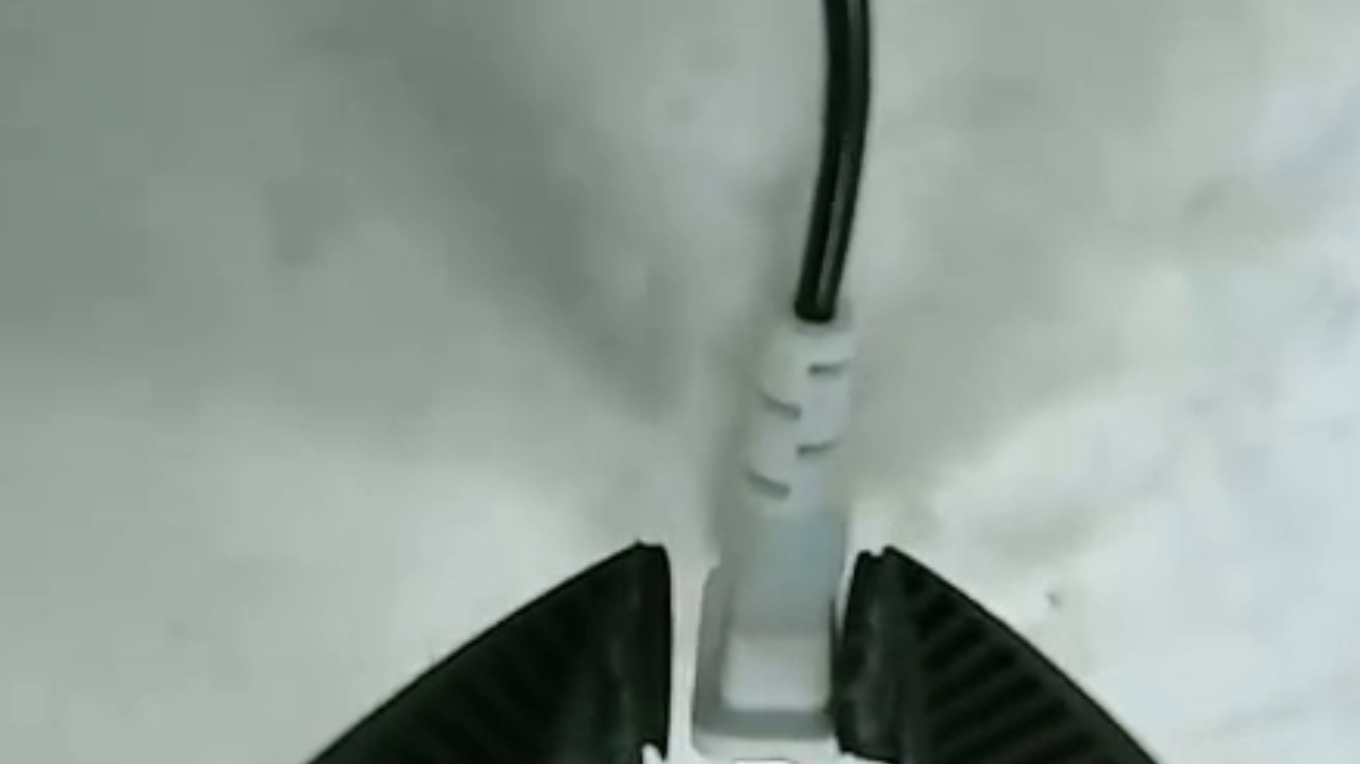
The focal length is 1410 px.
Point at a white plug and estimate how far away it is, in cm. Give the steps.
Pixel: (784, 532)
Opposite edges: (761, 757), (789, 317)
Apparent size = sqrt((789 - 761)^2 + (757 - 317)^2) = 441 px
Real size ≈ 4.0 cm
Distance = focal length * real size / apparent size = 1410 * 4.0 / 441 = 12.8 cm
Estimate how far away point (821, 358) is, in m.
0.119
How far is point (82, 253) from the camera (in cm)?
12.7
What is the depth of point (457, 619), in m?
0.153
